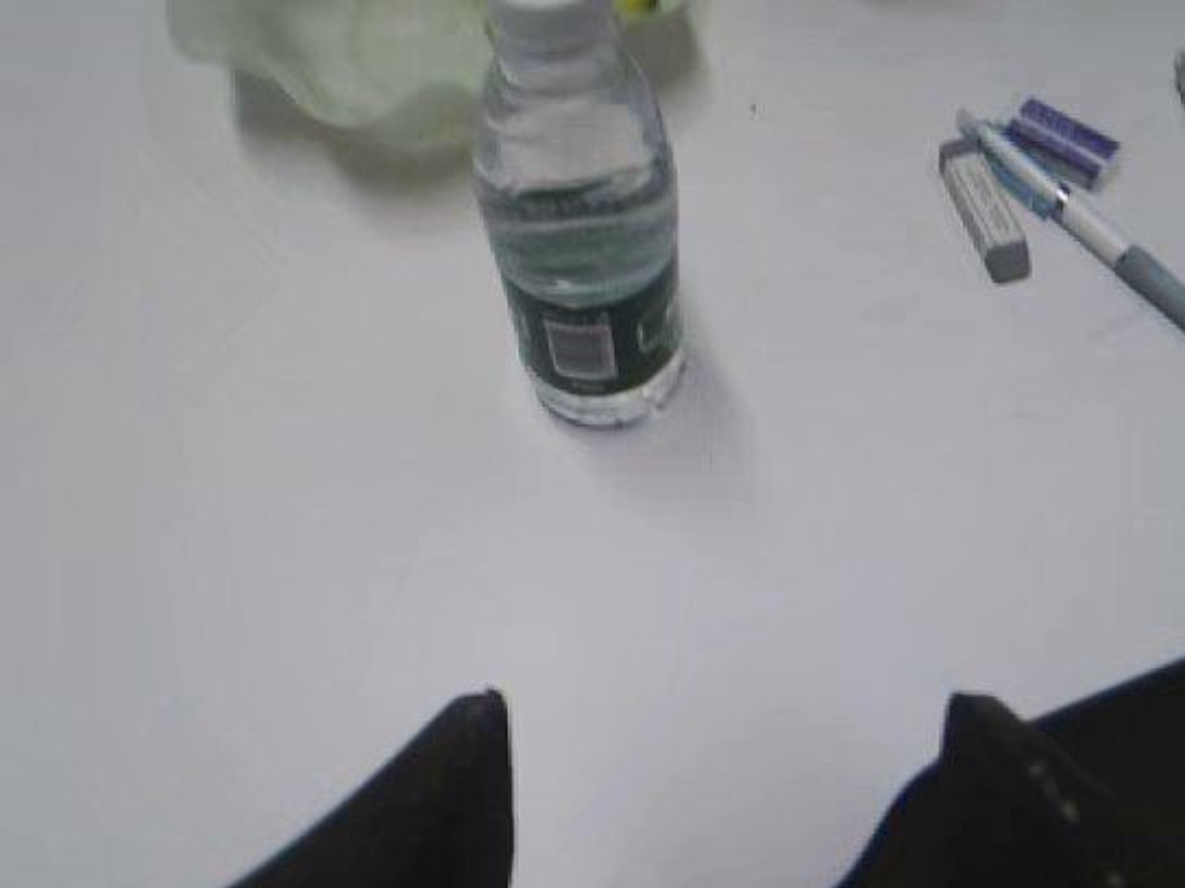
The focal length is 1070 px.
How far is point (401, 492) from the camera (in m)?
0.383
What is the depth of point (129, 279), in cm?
42.8
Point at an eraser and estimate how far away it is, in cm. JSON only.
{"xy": [974, 194], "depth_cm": 43.9}
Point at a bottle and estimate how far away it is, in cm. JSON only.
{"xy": [573, 157], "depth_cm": 27.1}
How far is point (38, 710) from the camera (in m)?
0.349
